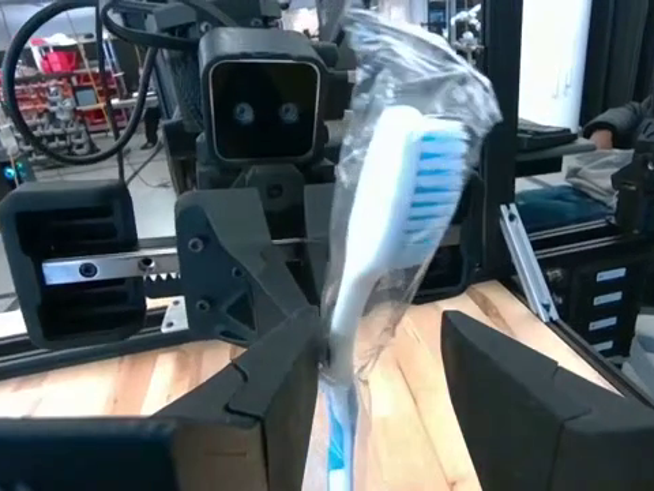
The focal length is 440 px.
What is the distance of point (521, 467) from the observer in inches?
2.66

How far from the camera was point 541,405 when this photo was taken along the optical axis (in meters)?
0.062

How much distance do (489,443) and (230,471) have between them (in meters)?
0.052

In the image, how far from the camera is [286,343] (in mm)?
84

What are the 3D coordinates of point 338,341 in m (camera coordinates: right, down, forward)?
(0.003, 0.023, 0.105)

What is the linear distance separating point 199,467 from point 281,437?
0.031 meters

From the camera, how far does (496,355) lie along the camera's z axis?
7.8 cm

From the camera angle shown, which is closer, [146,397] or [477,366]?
[477,366]

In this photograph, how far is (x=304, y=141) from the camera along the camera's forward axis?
0.615ft

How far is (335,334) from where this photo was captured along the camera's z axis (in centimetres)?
10.5

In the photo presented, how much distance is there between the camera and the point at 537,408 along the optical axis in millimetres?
62

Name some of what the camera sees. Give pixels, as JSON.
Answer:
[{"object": "wrapped toothbrush", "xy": [376, 205]}]

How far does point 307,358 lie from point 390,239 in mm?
30

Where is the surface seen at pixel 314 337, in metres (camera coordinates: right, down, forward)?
(-0.003, 0.020, 0.095)

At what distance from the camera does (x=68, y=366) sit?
591mm

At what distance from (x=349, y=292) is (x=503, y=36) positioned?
0.472 metres

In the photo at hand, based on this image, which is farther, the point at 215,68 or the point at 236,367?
the point at 215,68

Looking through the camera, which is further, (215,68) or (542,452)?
(215,68)
